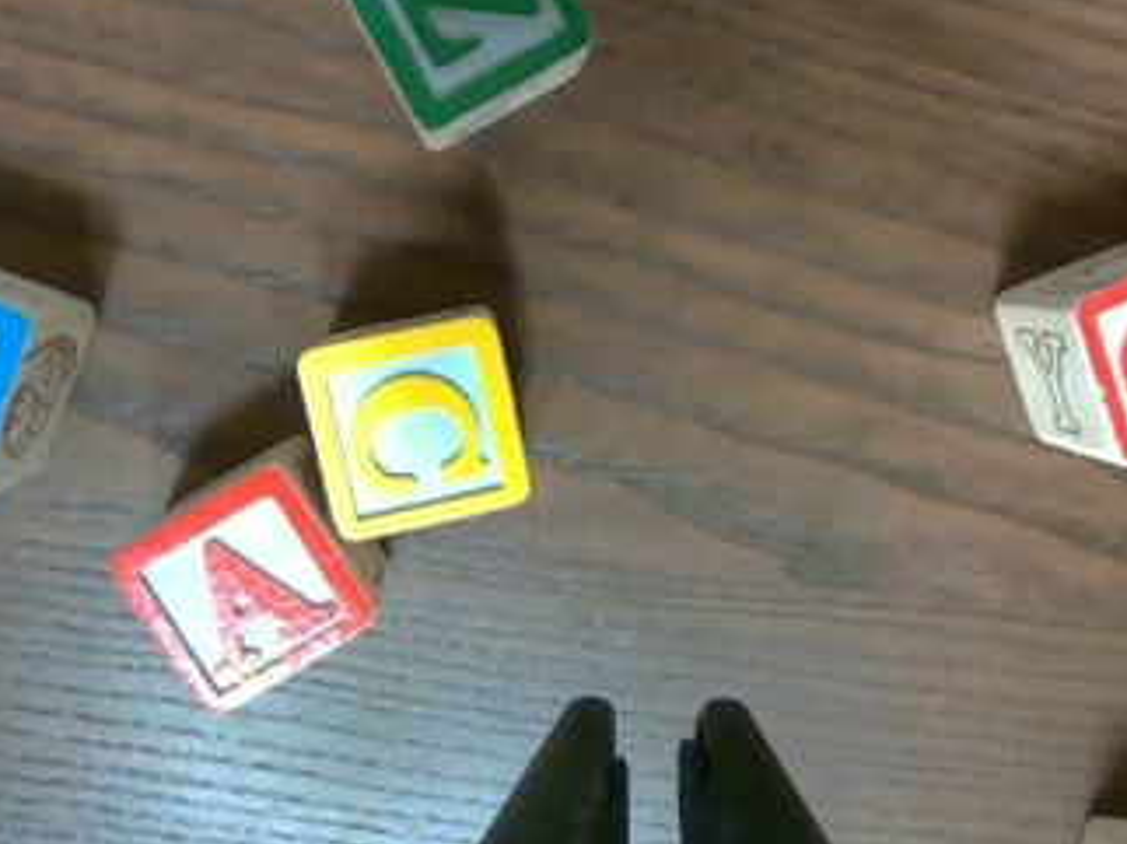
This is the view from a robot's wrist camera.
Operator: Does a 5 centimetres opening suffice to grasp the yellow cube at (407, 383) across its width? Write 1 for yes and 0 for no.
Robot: 1
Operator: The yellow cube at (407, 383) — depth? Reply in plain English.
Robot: I'd estimate 17 centimetres.
